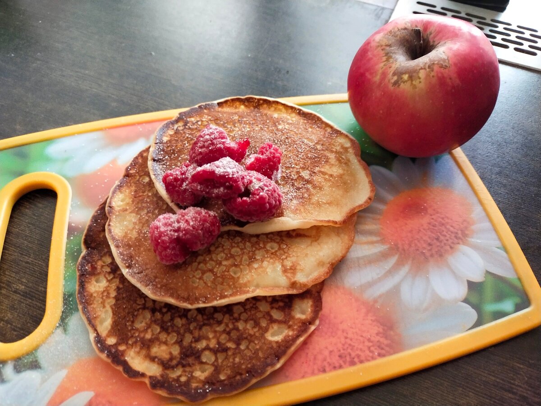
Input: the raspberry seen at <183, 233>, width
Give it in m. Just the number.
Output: 0.020
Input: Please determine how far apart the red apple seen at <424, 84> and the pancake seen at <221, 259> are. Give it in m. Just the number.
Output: 0.134
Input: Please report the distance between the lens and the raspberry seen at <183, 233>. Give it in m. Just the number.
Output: 0.269
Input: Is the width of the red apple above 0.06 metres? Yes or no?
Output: yes
